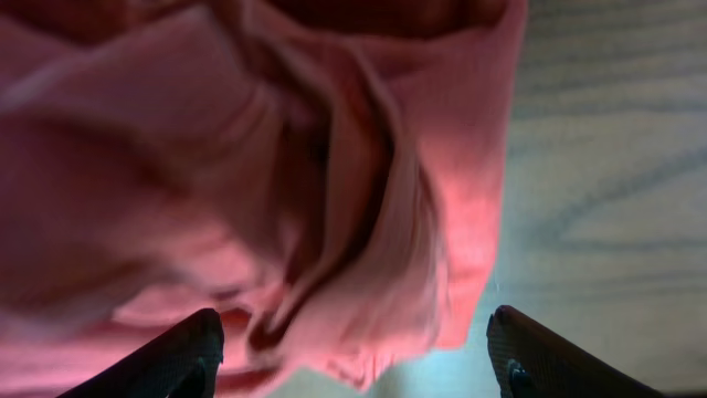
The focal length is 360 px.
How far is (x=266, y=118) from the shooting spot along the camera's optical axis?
12.8 cm

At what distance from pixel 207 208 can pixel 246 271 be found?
29mm

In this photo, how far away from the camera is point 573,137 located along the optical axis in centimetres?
13.5

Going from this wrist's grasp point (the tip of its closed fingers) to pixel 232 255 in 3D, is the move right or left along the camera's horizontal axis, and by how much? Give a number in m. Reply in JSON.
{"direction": "left", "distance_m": 0.047}

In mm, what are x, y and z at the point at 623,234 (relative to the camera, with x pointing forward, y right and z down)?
(159, 120, 16)

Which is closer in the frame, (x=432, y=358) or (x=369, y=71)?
(x=369, y=71)

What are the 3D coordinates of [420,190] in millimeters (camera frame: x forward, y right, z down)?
(129, 23, -3)

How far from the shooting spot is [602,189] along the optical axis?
146 mm

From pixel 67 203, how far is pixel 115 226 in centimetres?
1.8

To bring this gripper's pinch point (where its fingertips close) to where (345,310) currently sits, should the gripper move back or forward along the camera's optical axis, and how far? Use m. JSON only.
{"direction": "forward", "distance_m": 0.042}

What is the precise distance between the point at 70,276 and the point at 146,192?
45mm

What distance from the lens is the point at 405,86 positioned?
11.9cm

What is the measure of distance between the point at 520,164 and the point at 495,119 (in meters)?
0.027

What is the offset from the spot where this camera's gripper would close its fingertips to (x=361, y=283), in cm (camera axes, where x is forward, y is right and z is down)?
(3.9, 0.3, -0.3)

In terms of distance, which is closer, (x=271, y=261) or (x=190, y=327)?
(x=190, y=327)

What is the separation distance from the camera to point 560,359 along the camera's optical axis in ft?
0.212

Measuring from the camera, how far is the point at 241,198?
0.134 m

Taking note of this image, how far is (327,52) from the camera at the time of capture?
4.56 inches

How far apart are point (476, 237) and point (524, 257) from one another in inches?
1.54

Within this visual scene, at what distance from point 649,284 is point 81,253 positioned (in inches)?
9.94

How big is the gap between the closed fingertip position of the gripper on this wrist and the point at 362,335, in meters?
0.051

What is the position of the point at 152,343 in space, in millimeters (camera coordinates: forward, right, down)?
(72, -41, 29)

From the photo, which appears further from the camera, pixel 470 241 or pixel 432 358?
pixel 432 358

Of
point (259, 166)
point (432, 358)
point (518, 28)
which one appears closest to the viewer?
point (518, 28)

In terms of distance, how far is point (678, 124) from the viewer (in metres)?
0.131

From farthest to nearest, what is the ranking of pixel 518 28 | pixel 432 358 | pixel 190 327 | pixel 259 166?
pixel 432 358 > pixel 259 166 > pixel 518 28 > pixel 190 327

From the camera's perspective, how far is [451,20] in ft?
0.373
